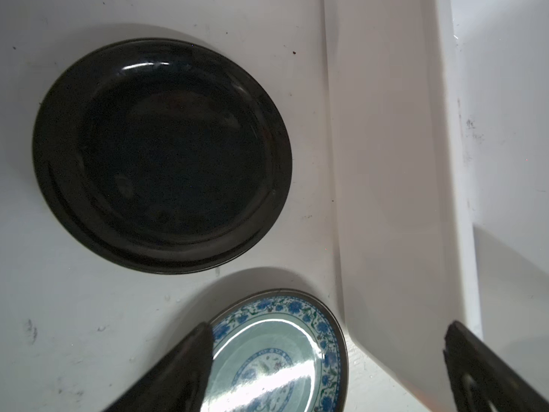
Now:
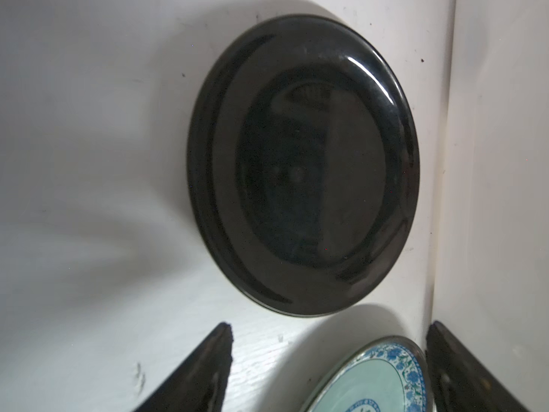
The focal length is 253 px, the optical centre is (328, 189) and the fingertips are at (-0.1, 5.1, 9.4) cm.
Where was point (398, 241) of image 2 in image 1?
[270, 204]
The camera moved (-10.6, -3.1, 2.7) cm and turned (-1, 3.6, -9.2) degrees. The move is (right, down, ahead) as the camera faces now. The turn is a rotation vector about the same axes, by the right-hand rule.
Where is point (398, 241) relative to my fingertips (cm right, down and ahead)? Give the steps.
Same point in image 1: (270, 204)
Lens distortion: small
With the camera's turn undone = (270, 204) rotated by (1, -3.6, 9.2) degrees = (252, 189)
Parallax in x = 252 - 398 = -146 px
Pixels from centre = 252 - 328 = -76 px
Depth = (focal length * move right - pixels from centre * move ahead) / parallax = (253 * (-10.6) - (-76) * 2.7) / (-146) = (-2681.8 - (-205.2)) / (-146) = -2476.6 / (-146) = 17.0 cm
Right of the camera: about 4.7 cm
Down from the camera: about 3.3 cm
Offset = (right, down, depth) - fingertips = (4.7, 3.3, 17.0) - (-0.1, 5.1, 9.4) = (4.8, -1.8, 7.6) cm
Between the fingers? no
